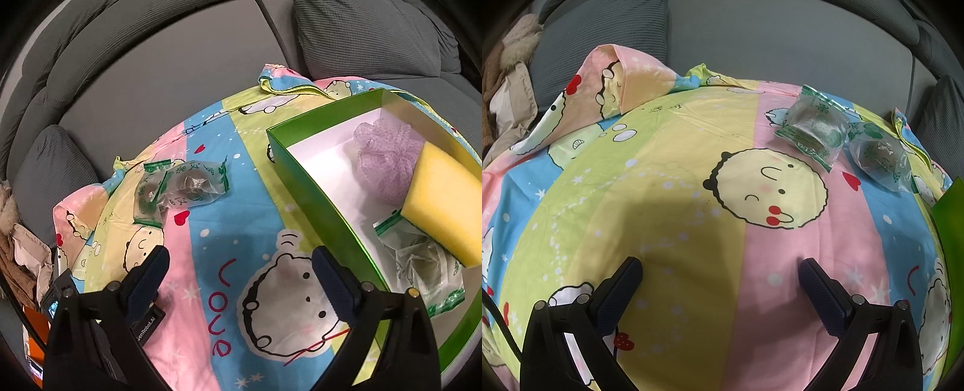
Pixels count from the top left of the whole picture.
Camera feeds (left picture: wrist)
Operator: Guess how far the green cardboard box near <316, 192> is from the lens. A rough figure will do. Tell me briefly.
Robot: Maybe 13 centimeters.
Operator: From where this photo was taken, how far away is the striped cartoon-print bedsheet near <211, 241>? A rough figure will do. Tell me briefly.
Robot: The camera is 22 centimeters from the striped cartoon-print bedsheet near <211, 241>.
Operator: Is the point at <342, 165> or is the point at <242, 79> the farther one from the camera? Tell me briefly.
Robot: The point at <242, 79> is further away.
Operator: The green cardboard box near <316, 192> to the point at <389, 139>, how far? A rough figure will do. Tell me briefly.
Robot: Somewhere around 14 centimeters.
